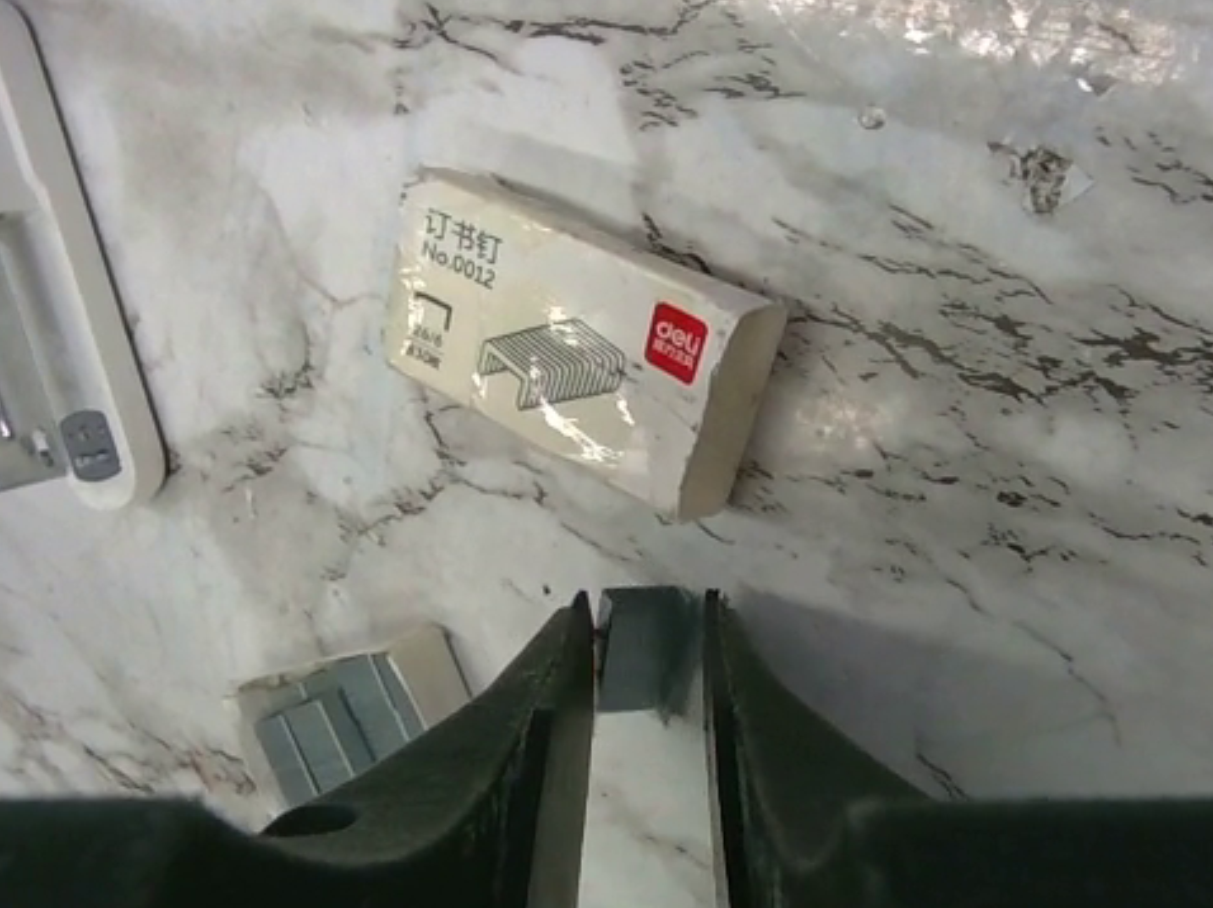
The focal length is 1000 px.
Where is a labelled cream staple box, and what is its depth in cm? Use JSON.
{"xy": [622, 358], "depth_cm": 13.0}
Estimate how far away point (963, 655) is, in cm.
13.4
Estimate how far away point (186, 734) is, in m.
0.24
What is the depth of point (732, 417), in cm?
13.2
